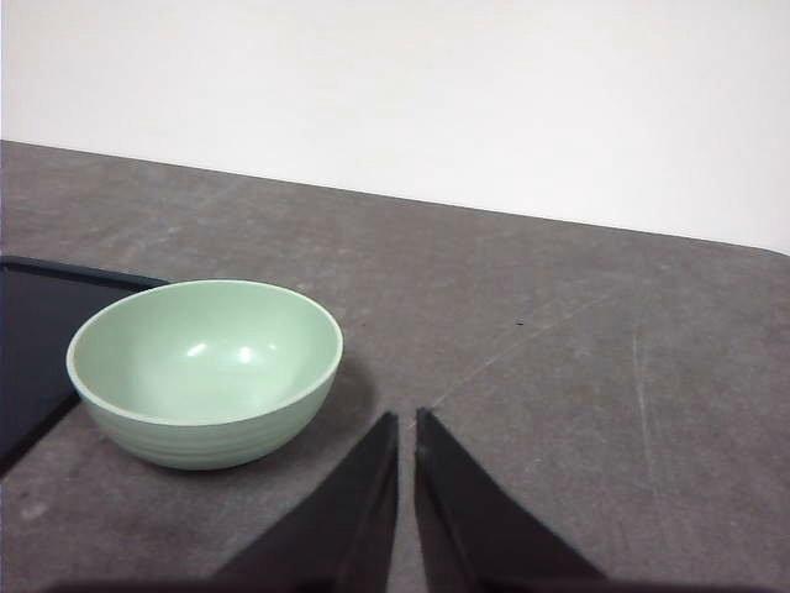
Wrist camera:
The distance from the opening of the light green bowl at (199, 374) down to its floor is 0.054m.
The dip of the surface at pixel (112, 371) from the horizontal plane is 70°.
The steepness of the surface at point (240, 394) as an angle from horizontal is 4°.
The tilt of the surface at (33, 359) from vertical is 89°.
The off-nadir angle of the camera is 62°.
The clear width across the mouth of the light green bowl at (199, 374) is 0.132m.
